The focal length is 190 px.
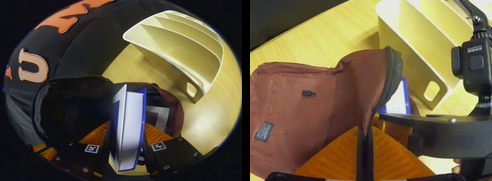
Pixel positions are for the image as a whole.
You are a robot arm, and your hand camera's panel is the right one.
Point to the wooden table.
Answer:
(314, 42)

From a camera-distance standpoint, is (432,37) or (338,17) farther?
(338,17)

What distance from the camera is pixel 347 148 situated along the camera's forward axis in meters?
0.117

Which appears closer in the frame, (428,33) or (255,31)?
(428,33)

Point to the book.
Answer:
(400, 102)

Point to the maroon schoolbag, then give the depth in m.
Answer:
(291, 118), 0.358 m

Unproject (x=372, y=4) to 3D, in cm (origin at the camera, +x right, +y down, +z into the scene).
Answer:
(0.8, -35.6, 60.4)

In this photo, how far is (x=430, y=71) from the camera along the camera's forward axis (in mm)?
328

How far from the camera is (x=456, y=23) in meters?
0.390

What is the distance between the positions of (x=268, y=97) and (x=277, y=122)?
6.9cm

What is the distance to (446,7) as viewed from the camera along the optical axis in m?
0.380

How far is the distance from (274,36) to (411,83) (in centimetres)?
47.7

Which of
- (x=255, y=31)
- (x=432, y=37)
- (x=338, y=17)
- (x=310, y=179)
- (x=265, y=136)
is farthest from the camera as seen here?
(x=338, y=17)

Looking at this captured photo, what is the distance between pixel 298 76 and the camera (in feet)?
1.280

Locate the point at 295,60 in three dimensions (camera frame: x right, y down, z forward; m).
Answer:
(-0.226, -0.095, 0.508)

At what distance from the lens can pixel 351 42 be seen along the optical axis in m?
0.532

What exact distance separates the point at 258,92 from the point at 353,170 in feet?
1.220

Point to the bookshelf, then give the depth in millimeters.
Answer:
[423,25], 378 millimeters

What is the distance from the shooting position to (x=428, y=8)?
0.427 m

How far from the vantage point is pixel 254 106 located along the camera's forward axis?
352 millimetres

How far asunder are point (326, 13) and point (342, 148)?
60.5 centimetres
